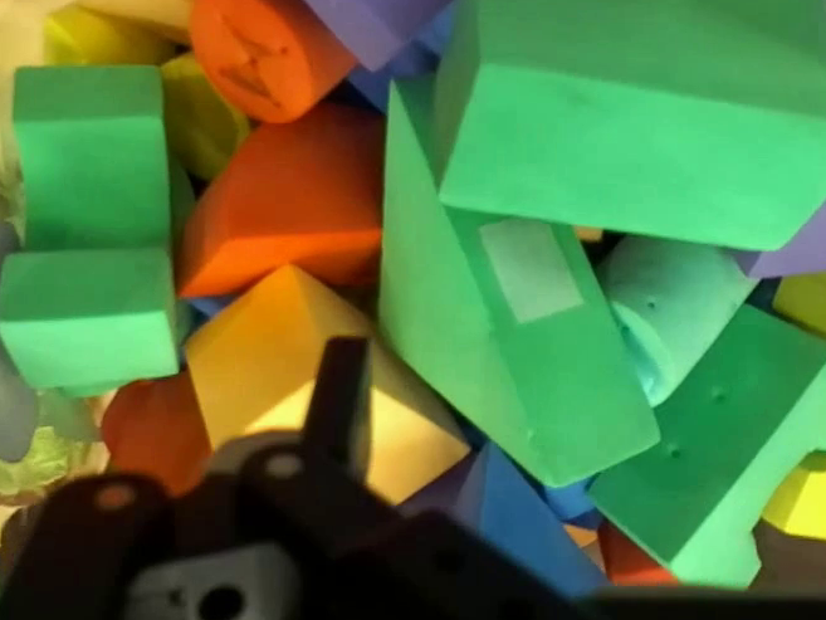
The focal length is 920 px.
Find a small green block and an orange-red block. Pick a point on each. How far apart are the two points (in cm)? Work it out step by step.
Small green block: at (84, 297), depth ≈ 23.4 cm
Orange-red block: at (291, 206), depth ≈ 24.7 cm
Difference in the image plane ≈ 5.6 cm
Depth difference = 24.7 − 23.4 = 1.3 cm
Distance = √(difference in the image plane² + depth difference²) = √(5.6² + 1.3²) = 5.7 cm
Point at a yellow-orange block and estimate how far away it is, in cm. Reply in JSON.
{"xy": [258, 345], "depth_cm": 24.9}
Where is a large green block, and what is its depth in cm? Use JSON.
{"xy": [654, 108], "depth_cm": 16.7}
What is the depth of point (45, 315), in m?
0.230
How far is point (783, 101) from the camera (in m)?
0.168
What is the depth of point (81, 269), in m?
0.239
